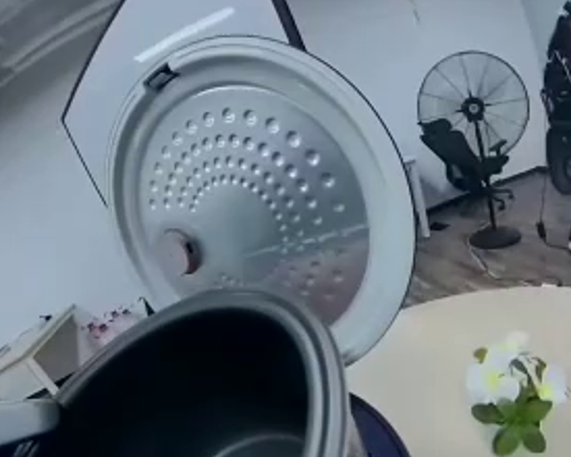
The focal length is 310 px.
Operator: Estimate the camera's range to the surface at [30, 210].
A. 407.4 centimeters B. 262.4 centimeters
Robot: B
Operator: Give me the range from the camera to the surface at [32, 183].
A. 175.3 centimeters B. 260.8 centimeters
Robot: B
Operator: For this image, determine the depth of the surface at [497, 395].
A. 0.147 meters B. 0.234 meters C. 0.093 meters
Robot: B
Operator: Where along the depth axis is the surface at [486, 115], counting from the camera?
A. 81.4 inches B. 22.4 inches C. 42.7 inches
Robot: A
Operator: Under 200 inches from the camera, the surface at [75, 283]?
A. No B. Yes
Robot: B
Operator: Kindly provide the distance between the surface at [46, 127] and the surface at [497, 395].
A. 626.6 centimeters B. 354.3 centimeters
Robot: B
